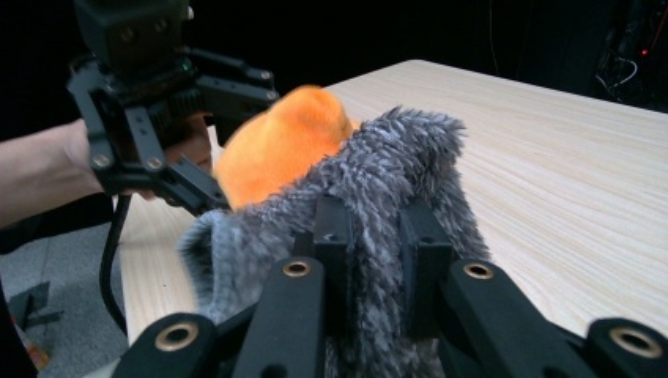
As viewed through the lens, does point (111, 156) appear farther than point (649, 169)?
No

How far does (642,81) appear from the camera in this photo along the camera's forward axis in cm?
144.8

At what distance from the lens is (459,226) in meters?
0.101

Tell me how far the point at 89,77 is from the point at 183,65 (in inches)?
1.89

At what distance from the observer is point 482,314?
5.5 centimetres

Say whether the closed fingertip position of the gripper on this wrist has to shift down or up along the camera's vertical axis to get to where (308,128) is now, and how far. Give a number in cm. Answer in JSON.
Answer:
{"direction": "up", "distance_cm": 3.2}

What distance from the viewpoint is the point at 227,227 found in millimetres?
92

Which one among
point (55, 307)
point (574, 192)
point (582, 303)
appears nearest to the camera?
point (582, 303)

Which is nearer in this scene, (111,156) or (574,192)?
(111,156)

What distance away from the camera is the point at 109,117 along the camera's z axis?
7.42 inches

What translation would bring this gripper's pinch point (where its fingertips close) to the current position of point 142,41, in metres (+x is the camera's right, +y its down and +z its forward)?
(-0.105, -0.080, 0.058)

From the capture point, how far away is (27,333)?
3.663 feet

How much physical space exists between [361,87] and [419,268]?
589mm

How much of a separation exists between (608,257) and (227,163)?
28.0 centimetres

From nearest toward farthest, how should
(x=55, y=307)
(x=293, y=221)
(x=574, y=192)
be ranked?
(x=293, y=221) → (x=574, y=192) → (x=55, y=307)

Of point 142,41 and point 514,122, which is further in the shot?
point 514,122

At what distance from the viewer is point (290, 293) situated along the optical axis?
0.201ft

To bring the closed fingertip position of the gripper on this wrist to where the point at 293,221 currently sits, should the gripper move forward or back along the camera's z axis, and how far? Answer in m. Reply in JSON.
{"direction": "back", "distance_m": 0.019}

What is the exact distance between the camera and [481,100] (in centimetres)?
51.2

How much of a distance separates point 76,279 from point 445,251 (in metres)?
1.619

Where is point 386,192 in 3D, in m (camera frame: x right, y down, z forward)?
(0.014, 0.001, 0.089)

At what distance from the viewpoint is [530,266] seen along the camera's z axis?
25.5 cm

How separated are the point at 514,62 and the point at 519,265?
1484mm

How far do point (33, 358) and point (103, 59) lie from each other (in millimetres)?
1245

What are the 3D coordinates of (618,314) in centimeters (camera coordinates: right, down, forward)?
(18.1, 8.0, 21.6)

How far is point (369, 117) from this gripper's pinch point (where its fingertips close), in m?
0.418

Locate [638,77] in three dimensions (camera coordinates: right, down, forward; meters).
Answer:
(1.293, -0.470, 1.442)
